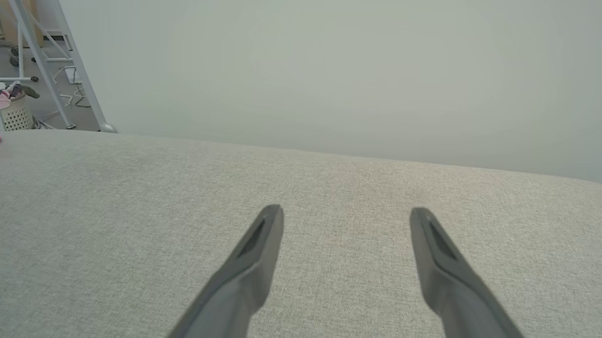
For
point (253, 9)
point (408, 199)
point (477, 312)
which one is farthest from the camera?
point (253, 9)

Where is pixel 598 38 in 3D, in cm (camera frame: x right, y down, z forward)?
(46.9, -20.9, 45.8)

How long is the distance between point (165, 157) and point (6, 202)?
0.174 m

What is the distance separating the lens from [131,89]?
0.791 metres

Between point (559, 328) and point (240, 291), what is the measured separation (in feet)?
0.888

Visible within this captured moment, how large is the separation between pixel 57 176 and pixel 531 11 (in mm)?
711

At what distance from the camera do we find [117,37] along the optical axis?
724 mm

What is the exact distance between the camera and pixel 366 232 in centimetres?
31.3

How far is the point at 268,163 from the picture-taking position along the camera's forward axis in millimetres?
443

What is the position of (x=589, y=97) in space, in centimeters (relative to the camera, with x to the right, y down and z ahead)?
(49.9, -12.6, 50.4)

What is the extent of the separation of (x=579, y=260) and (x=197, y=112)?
0.739 meters

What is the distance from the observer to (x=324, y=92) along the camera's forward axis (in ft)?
2.139

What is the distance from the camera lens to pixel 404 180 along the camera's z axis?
40.2cm

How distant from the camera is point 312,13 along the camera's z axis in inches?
22.73

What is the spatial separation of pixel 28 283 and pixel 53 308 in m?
0.044

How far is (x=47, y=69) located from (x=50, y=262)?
4.684 feet

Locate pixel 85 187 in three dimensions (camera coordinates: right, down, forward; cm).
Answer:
(-25.2, 2.3, 39.8)

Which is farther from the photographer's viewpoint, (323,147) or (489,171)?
(323,147)

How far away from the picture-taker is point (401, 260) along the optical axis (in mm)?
280

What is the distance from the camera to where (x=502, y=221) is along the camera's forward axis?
324 mm

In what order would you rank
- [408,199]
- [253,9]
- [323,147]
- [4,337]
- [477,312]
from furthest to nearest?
[323,147], [253,9], [408,199], [4,337], [477,312]

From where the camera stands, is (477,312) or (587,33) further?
(587,33)

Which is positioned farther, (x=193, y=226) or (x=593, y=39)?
(x=593, y=39)
